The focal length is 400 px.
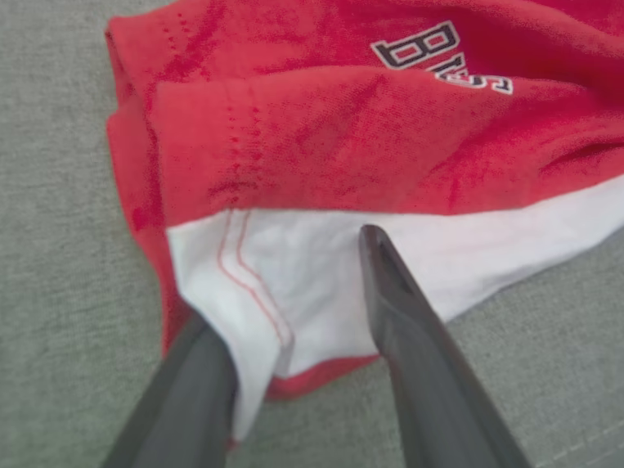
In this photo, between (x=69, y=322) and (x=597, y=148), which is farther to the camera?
(x=597, y=148)

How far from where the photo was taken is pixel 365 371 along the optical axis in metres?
0.105

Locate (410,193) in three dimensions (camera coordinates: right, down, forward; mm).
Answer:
(31, -13, 124)

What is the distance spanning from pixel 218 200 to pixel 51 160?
0.049 metres

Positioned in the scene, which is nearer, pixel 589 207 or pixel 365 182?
pixel 365 182

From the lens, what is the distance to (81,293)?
0.098 meters

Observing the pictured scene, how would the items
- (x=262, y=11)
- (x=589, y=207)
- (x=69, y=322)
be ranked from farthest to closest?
(x=589, y=207), (x=262, y=11), (x=69, y=322)

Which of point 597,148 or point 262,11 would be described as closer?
point 262,11

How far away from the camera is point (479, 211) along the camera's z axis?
0.130 m

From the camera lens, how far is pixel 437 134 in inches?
4.83

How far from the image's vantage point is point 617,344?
117 mm

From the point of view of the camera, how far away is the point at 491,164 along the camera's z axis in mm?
132

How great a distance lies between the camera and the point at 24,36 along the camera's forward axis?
124mm

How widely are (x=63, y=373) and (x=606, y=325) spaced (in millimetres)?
148

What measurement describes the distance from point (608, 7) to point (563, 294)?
0.434 feet

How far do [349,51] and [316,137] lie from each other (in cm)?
3.9

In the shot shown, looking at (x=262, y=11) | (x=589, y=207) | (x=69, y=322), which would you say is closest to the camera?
(x=69, y=322)

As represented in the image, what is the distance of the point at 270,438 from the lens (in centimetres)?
9.7

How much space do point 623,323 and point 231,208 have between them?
122mm

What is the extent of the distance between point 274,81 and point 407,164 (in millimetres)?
46

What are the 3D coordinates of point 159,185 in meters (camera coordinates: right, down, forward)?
(-0.040, -0.013, 0.105)

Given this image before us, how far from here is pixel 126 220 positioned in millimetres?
106

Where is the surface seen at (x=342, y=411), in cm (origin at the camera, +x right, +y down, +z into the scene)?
(0.7, 4.4, 10.1)
